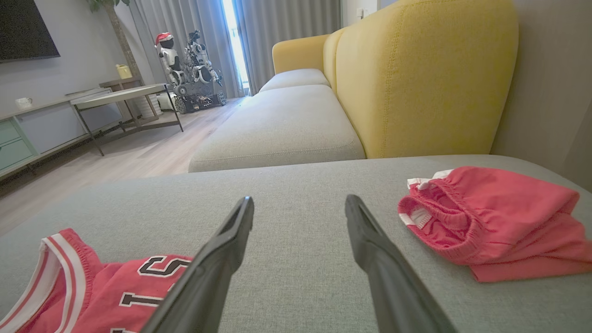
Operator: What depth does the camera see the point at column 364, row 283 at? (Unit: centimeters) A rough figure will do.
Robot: approximately 23 cm
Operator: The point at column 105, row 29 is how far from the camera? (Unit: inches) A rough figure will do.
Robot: approximately 104 in
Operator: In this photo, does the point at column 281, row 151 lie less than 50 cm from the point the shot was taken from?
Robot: no
